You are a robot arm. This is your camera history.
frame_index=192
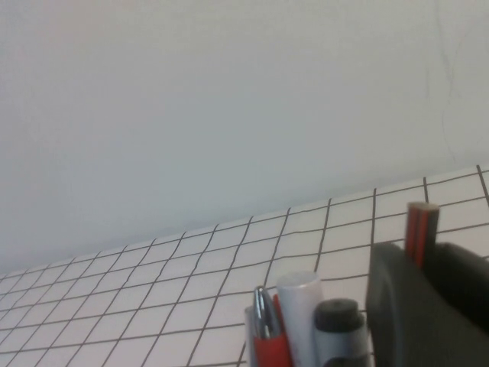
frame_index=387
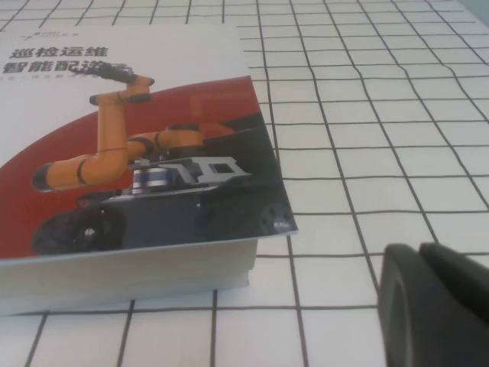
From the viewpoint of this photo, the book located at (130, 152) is 282 millimeters away.
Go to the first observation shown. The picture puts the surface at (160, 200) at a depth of 593 millimeters.
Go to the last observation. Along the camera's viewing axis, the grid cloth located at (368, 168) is 367 millimeters out.
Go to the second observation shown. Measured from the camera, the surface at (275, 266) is 289 millimeters away.
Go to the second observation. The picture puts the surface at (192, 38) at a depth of 419 millimeters.
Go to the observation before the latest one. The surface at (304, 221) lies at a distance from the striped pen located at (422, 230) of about 384 millimeters.
